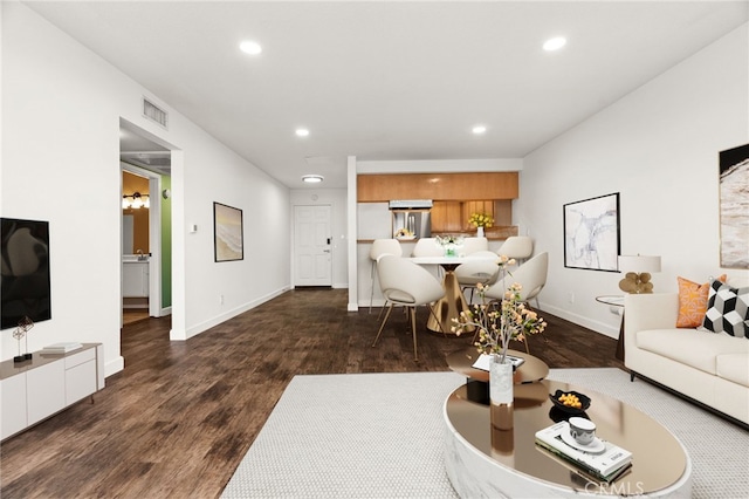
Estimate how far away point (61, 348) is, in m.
2.188
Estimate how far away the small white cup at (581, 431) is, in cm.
121.2
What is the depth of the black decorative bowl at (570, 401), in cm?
153.3
